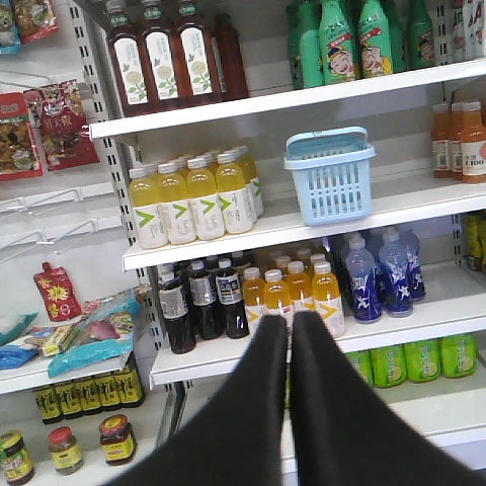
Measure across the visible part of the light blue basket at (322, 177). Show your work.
Physical size ≈ 16.2 cm
Endpoints: (294, 181), (369, 171)
Size in the image = √((369 - 294)² + (181 - 171)²) = 76 px
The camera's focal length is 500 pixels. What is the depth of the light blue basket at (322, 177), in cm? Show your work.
Depth = focal length · physical size / size in the image = 500 · 16.2 / 76 = 106.6 cm
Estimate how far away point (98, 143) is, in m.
1.39
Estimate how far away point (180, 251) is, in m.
1.12
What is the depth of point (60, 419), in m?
1.50
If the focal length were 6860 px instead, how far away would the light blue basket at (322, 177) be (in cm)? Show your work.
Depth = focal length · physical size / size in the image = 6860 · 16.2 / 76 = 1462.3 cm
